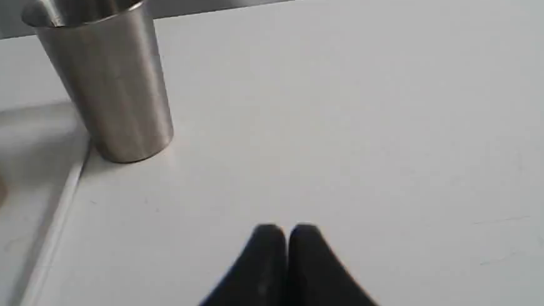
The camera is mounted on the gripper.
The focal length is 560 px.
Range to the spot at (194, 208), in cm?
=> 38.7 cm
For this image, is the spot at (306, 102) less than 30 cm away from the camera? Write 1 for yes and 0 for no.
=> 0
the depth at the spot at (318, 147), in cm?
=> 42.9 cm
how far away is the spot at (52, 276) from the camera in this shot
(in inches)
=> 13.7 in
